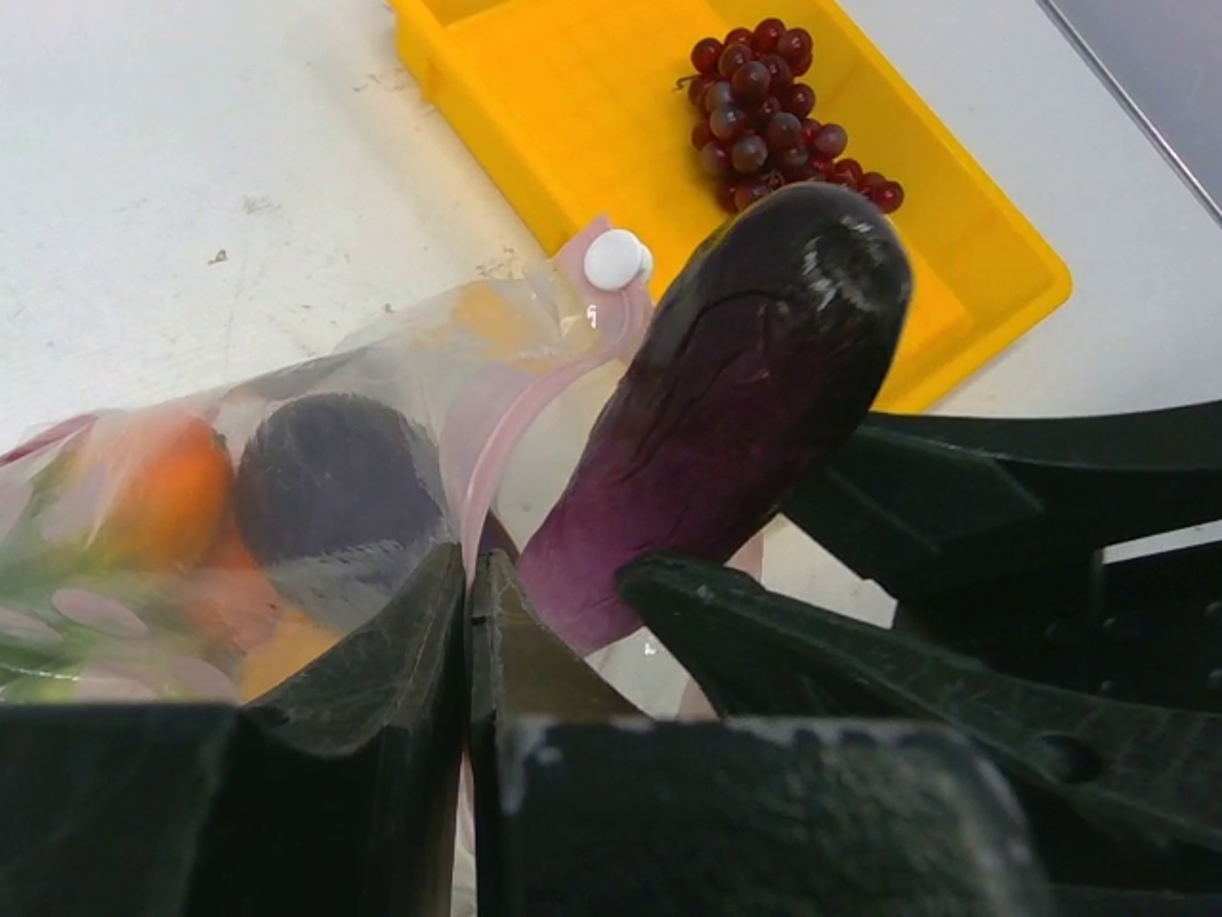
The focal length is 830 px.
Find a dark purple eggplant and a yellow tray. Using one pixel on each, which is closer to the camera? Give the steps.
Dark purple eggplant: at (745, 396), depth ≈ 14.2 cm
Yellow tray: at (548, 75), depth ≈ 51.7 cm
Compare the depths: 14.2 < 51.7
Closer to the camera: dark purple eggplant
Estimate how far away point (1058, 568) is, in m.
0.181
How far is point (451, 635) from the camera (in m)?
0.108
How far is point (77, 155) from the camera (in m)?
0.443
